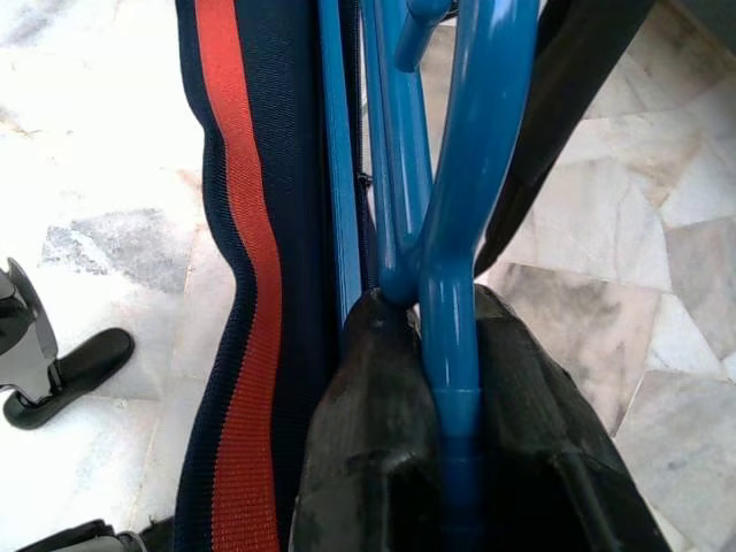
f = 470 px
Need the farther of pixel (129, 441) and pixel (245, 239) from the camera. pixel (129, 441)
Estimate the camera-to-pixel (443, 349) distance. 6.5 centimetres
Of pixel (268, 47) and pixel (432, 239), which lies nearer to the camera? pixel (432, 239)
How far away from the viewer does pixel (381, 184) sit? 9.5 centimetres
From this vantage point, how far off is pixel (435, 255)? 6.7 centimetres
